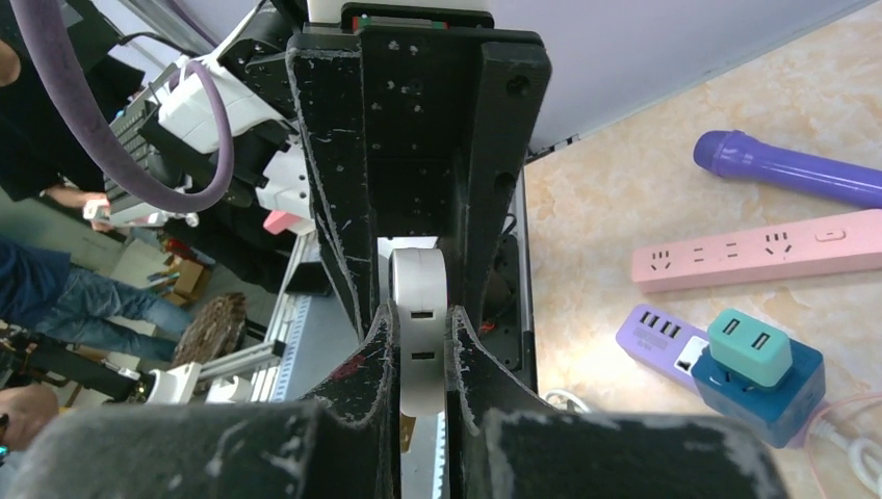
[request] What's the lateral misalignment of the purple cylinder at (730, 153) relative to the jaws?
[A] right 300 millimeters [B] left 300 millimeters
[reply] A
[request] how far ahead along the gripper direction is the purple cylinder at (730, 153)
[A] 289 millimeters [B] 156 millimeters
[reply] A
